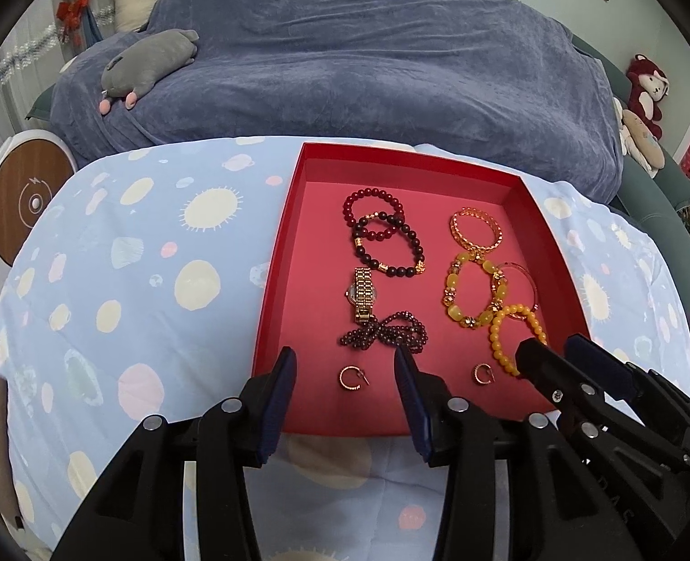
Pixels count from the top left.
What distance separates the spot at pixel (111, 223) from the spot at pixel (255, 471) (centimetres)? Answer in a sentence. That's roughly 30.9 centimetres.
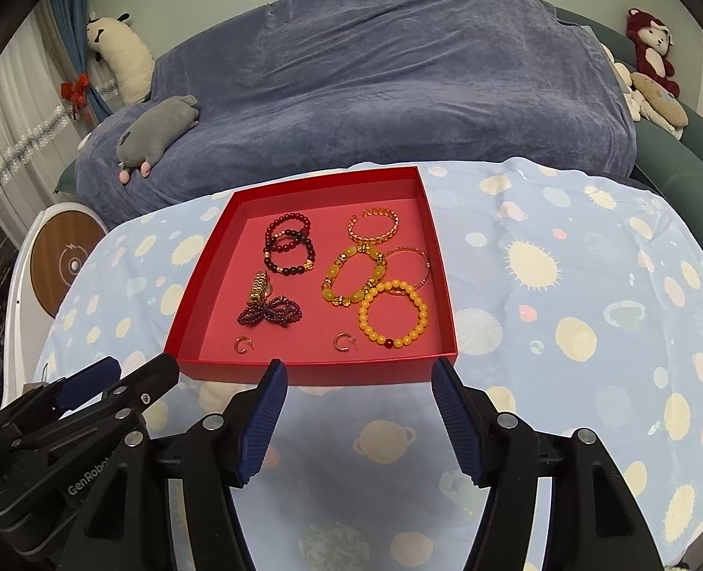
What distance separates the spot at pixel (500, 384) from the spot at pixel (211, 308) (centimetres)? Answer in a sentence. That's roughly 29.3 centimetres.
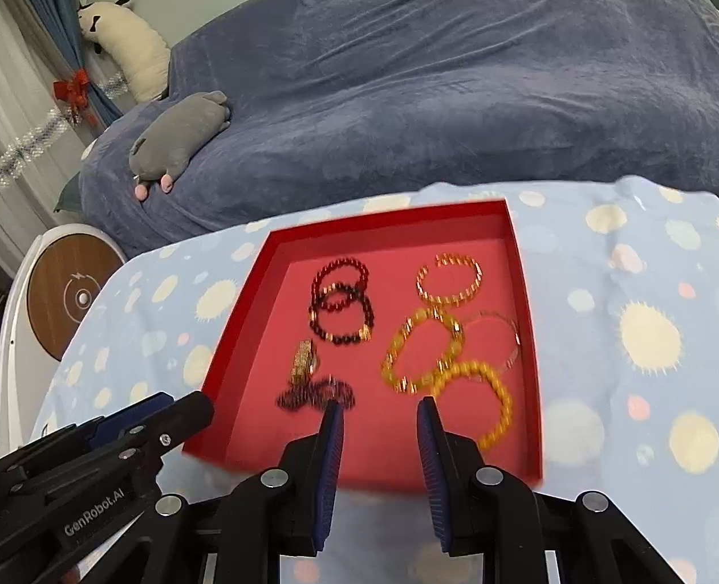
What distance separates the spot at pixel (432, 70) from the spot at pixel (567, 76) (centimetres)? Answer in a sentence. That's roughly 38.6 centimetres.
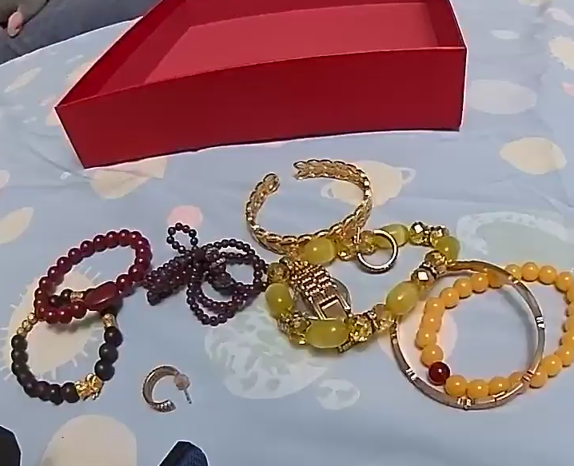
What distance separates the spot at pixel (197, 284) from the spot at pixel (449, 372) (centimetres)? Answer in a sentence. That's roughly 11.1 centimetres.
